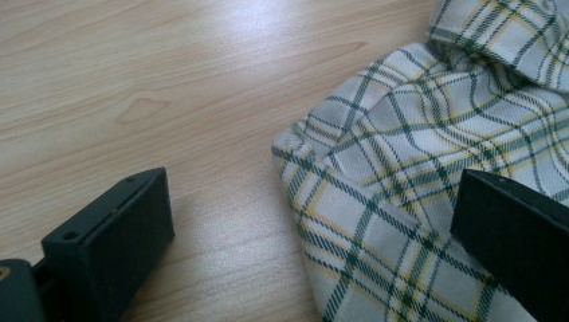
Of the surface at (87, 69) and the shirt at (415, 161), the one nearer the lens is the shirt at (415, 161).
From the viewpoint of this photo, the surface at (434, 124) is 4.3 inches away.
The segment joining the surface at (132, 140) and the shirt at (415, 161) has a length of 4.1 inches.
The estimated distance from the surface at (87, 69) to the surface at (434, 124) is 5.8 inches.
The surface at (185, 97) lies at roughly 4.8 inches from the camera.
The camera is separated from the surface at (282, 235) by 3.8 inches.
